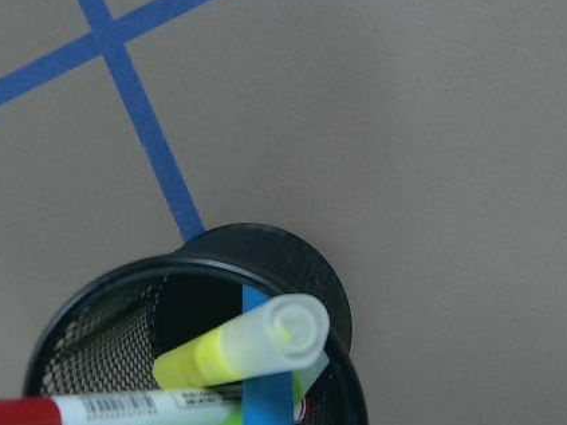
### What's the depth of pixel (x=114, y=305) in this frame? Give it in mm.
186 millimetres

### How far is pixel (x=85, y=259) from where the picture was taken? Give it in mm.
254 millimetres

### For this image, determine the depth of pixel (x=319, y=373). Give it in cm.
20.5 centimetres

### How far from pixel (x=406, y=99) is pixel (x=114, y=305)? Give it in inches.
5.1 inches

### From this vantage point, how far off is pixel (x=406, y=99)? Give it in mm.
234 millimetres

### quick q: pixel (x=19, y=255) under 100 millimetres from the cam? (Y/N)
N

